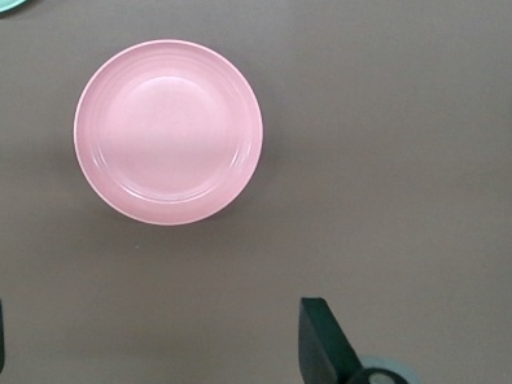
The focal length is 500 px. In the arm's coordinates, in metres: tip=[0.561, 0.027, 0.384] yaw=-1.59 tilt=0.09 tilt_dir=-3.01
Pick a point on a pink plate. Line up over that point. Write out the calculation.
Pink plate: at (169, 131)
Where the gripper would land: (170, 115)
Offset right in the image: about -0.002 m
Offset up in the image: about -0.018 m
Image right, in the arm's axes = (cos(yaw), sin(yaw)) = (cos(-1.59), sin(-1.59)) = (-0.019, -1.000)
Image up, in the arm's axes = (-sin(yaw), cos(yaw)) = (1.000, -0.019)
Move = offset right * image right + offset up * image up = -0.002 * (-0.019, -1.000) + (-0.018) * (1.000, -0.019) = (-0.018, 0.002) m
New position = tip + move = (0.561, 0.027) + (-0.018, 0.002) = (0.543, 0.029) m
Length of the move = sqrt((-0.018)^2 + 0.002^2) = 0.018 m
Already lined up (within 0.02 m)? 0.018 < 0.02, so yes
